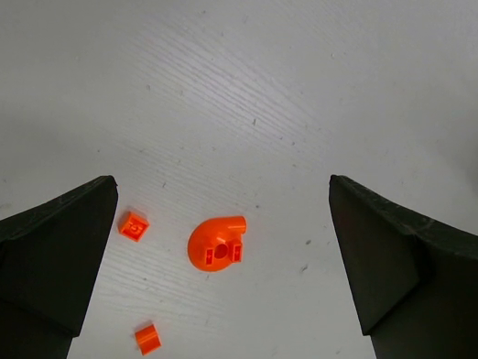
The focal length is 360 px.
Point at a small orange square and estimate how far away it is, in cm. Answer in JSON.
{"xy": [135, 225], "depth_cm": 25.8}
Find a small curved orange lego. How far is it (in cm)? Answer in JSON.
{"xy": [214, 248], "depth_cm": 27.9}
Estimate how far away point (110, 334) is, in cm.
27.2
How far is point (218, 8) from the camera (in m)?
0.265
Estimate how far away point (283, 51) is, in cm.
29.3
